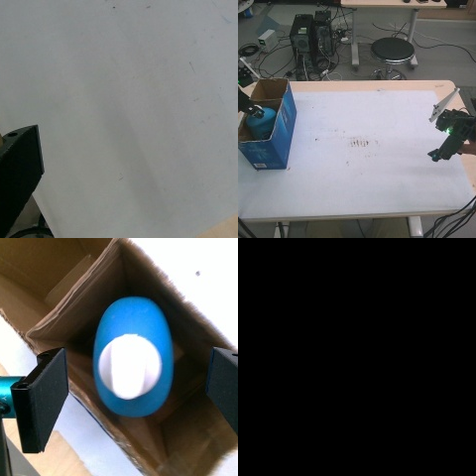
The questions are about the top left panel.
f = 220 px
Operator: What is the distance between the camera and pixel (150, 97)?
a: 25.7 centimeters b: 5.5 centimeters c: 11.9 centimeters d: 55.5 centimeters
Robot: a
Operator: How far back from the lens is pixel (150, 61)?
a: 15.6 centimeters b: 25.9 centimeters
Robot: b
Operator: How far away from the viewer does pixel (236, 218) sit?
a: 25.6 centimeters b: 13.0 centimeters c: 18.2 centimeters
Robot: a
Operator: So how far away from us is the white sheet at pixel (133, 74) in this picture?
a: 44.9 centimeters b: 25.7 centimeters
Robot: b
Operator: How far does pixel (133, 157) lie from the point of view of this shot?
a: 54.9 centimeters b: 11.8 centimeters c: 25.4 centimeters d: 118.5 centimeters
Robot: c
Operator: So how far away from us is pixel (171, 21) in this picture?
a: 40.4 centimeters b: 26.1 centimeters c: 62.6 centimeters
Robot: b
